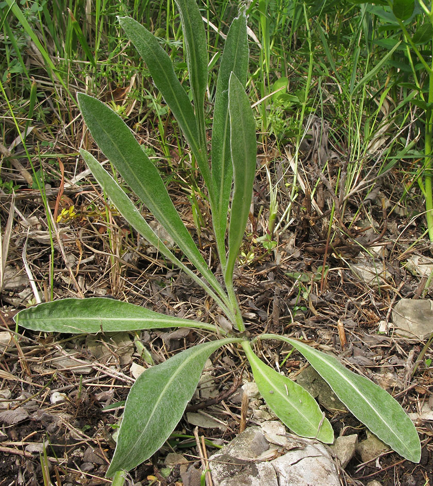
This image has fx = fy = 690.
| Distance (the leaf midrib seen at x=360, y=395, the white rock seen at x=370, y=271) | 6.5 in. |
| closest between the leaf midrib seen at x=360, y=395 and the white rock seen at x=370, y=271 | The leaf midrib. |
